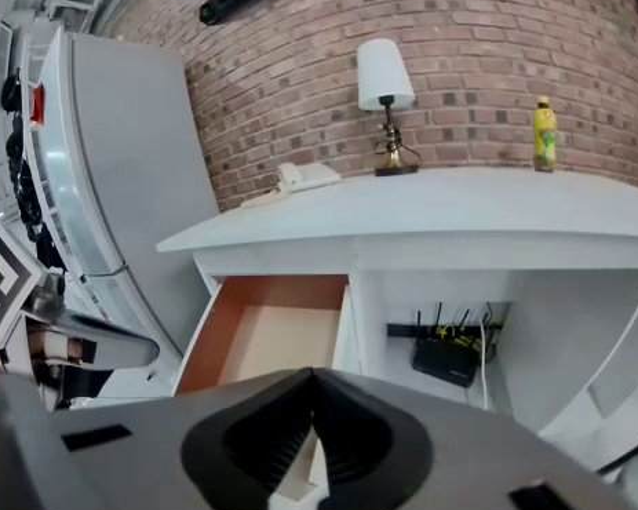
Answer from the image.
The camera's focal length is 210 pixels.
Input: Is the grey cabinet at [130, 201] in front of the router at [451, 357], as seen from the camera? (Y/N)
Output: Y
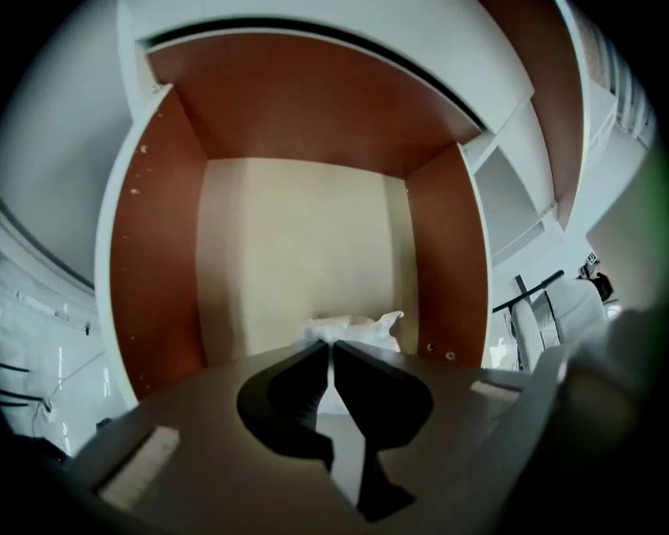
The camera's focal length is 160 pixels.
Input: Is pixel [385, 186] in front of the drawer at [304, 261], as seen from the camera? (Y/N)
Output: N
